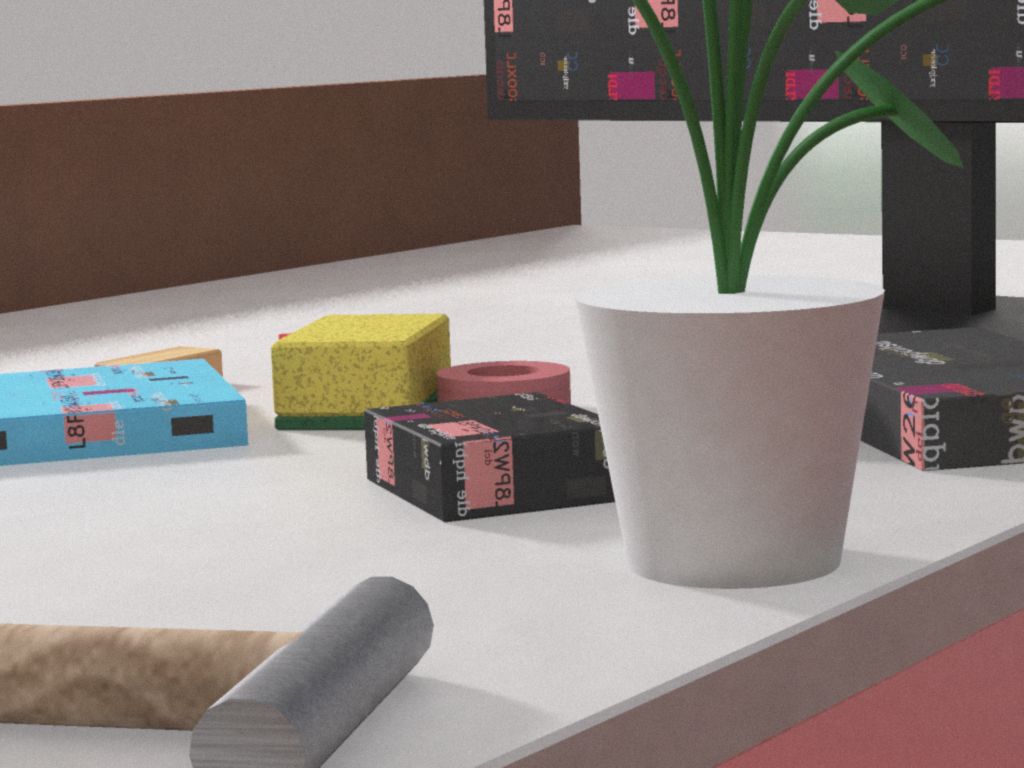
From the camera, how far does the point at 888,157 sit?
3.977 feet

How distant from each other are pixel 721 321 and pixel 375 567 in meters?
0.15

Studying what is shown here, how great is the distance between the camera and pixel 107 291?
149.2 centimetres

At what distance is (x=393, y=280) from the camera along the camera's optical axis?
1.53 meters

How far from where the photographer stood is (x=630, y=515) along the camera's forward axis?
0.70 meters

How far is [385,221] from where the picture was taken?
170.8 cm

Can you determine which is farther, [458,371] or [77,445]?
[458,371]

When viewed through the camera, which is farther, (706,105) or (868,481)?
(706,105)

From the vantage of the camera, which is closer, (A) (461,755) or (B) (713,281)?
(A) (461,755)

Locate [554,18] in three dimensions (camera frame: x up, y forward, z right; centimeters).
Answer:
(21.6, 134.2, 2.5)

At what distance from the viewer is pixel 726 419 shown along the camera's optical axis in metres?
0.67

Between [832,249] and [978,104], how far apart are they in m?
0.48

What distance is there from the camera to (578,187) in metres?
1.90

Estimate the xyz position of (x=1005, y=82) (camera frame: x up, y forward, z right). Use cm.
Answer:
(15.2, 114.8, 25.0)

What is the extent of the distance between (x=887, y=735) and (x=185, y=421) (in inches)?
101.14

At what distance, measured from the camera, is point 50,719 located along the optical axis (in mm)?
561

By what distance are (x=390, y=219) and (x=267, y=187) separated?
0.444 ft
